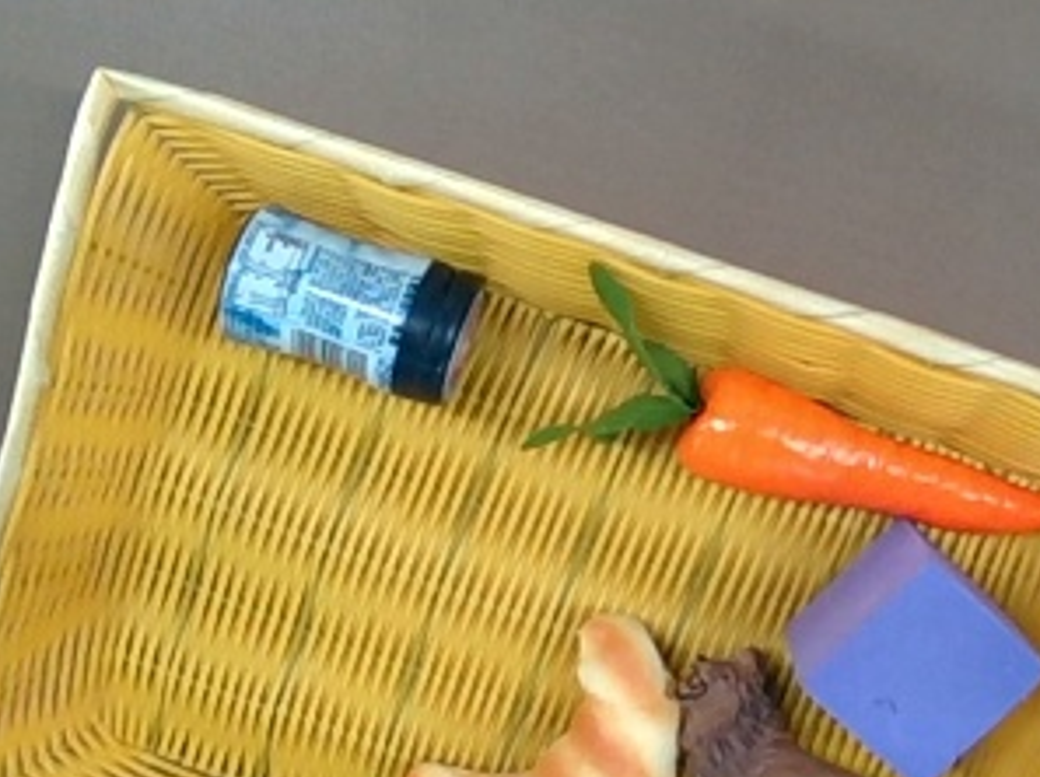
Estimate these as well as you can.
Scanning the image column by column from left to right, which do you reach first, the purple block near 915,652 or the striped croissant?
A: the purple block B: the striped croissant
B
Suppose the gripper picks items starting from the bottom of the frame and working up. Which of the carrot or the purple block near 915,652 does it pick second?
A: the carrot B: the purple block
A
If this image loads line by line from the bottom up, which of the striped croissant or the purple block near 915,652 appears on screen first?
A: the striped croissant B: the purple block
A
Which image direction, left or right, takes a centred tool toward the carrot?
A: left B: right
B
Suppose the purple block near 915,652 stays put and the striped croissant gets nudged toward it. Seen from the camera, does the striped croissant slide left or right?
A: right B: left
A
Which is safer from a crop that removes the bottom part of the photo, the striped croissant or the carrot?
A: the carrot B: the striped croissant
A
